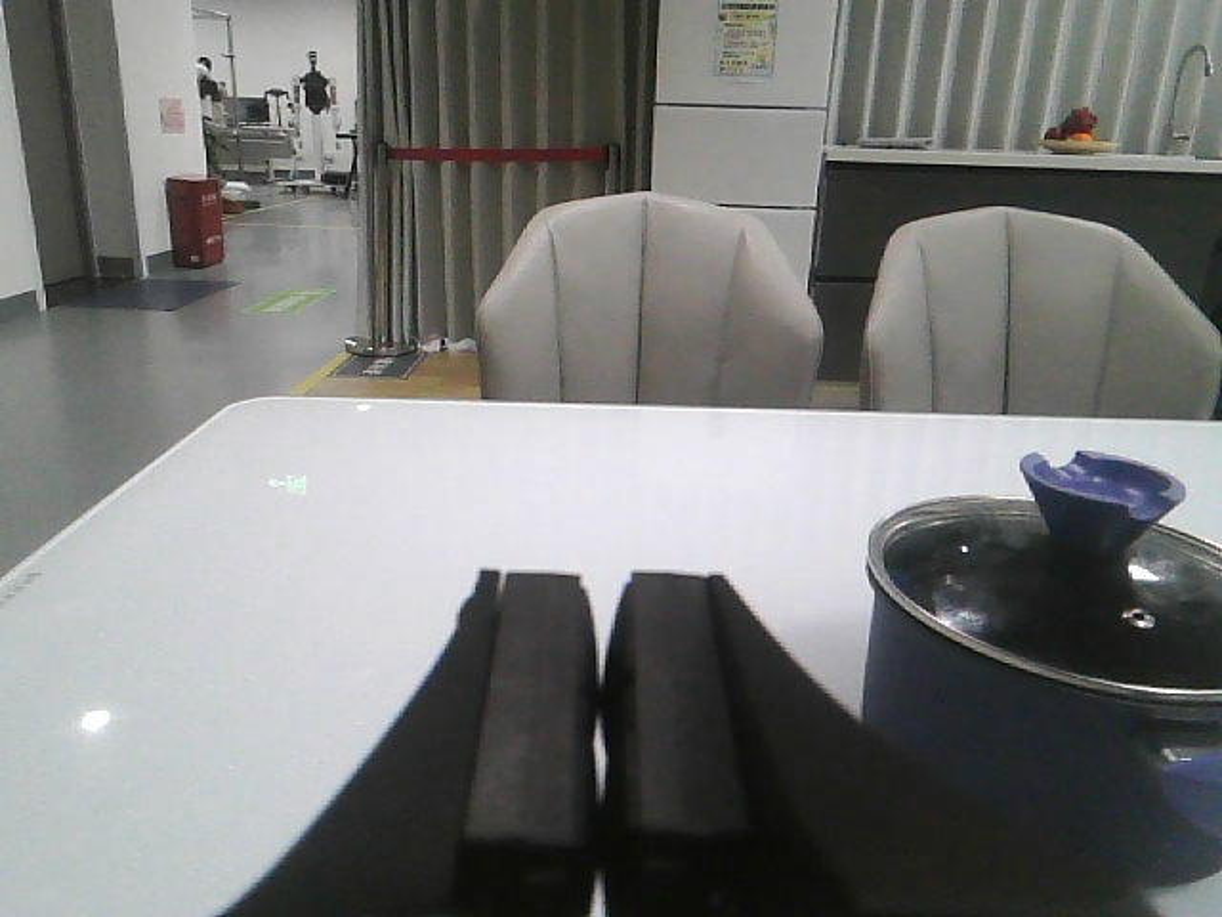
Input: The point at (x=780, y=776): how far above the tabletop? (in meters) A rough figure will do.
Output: 0.22 m
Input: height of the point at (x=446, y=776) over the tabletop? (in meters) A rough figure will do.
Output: 0.22 m
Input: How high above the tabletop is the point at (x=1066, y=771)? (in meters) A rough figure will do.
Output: 0.06 m
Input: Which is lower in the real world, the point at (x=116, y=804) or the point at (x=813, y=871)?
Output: The point at (x=116, y=804)
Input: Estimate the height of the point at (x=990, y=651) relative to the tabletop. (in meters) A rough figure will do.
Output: 0.09 m
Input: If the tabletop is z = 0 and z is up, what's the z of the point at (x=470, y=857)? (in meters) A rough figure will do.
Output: 0.22 m
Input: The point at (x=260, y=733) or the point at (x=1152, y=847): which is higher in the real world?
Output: The point at (x=1152, y=847)
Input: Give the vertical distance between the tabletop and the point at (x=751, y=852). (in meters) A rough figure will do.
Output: 0.21 m
